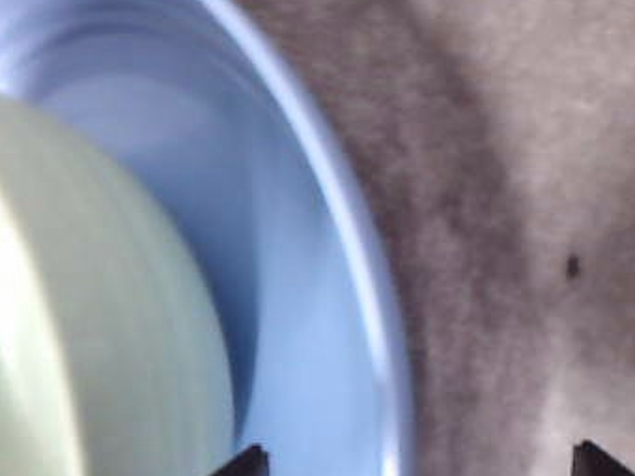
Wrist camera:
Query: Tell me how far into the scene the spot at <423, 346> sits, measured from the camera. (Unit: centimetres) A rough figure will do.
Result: Around 16 centimetres.
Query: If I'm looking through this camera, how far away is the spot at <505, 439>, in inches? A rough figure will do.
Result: Roughly 6 inches.
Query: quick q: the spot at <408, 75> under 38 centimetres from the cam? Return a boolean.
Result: True
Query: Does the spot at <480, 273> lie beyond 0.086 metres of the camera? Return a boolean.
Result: True
